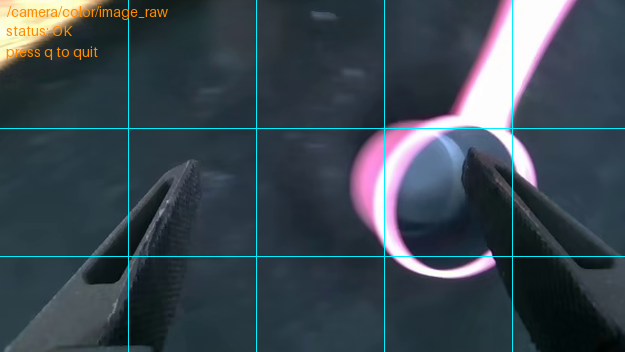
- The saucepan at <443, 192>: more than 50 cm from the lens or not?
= no
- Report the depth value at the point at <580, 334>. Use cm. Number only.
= 7.2
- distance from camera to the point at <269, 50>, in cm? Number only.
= 20.8
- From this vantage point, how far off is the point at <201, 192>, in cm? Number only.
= 21.5
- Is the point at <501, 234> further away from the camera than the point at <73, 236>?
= no
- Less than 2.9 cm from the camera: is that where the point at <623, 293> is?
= no
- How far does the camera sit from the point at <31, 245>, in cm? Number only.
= 20.0
